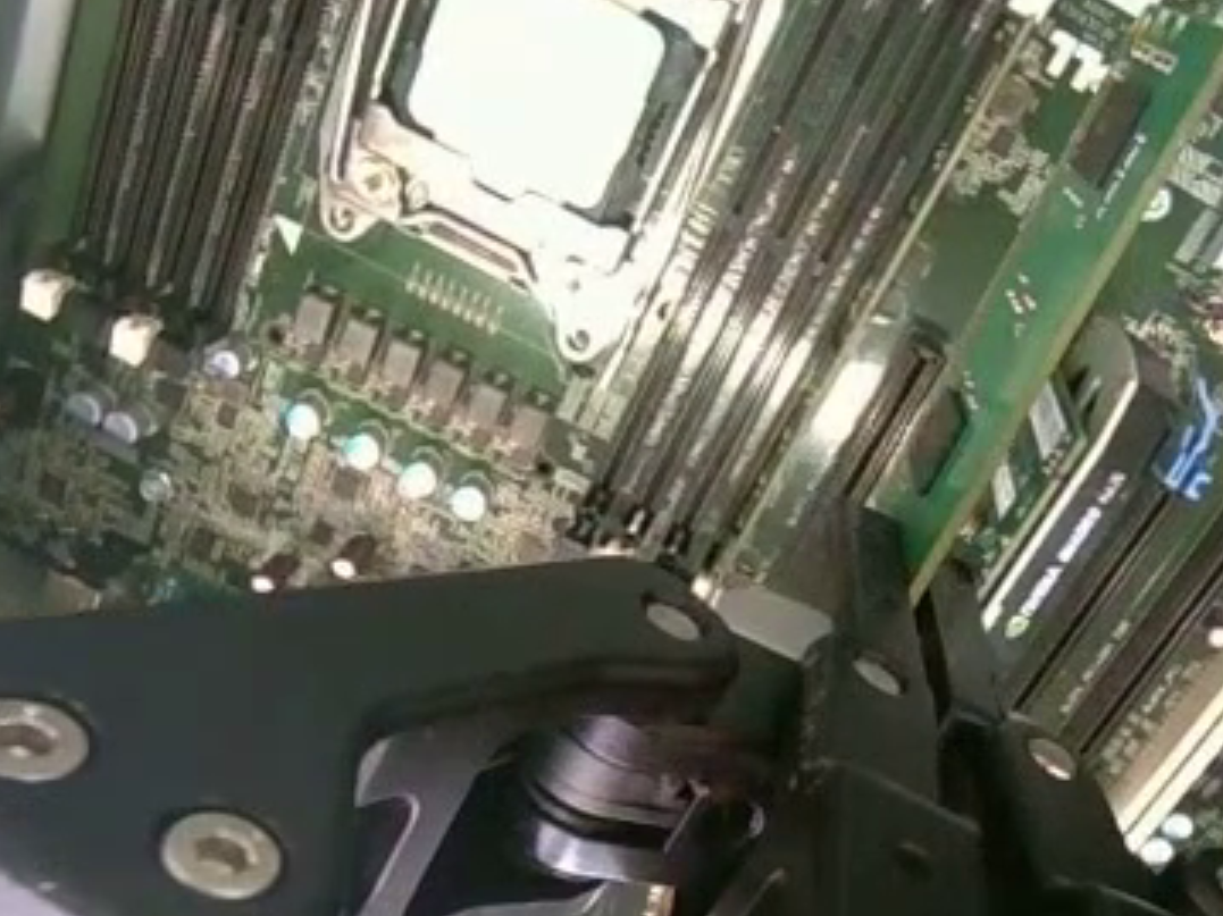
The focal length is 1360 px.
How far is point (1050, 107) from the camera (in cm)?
26.7
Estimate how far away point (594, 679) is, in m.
0.107
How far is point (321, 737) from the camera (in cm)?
8.5
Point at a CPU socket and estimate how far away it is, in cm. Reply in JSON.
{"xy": [567, 25], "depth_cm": 26.0}
